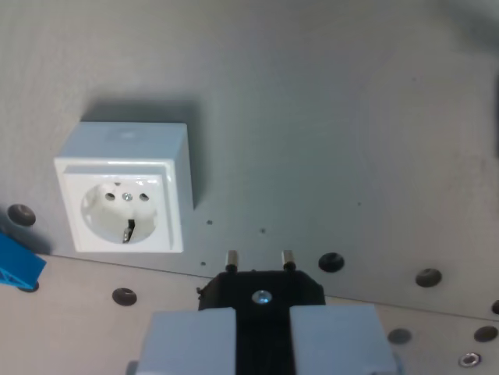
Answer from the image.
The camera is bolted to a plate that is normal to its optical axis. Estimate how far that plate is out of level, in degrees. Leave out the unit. 31
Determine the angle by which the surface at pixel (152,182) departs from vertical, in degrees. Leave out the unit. 82
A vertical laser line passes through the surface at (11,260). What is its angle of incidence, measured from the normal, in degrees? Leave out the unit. 87
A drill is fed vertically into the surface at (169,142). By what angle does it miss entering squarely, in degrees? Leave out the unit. 88
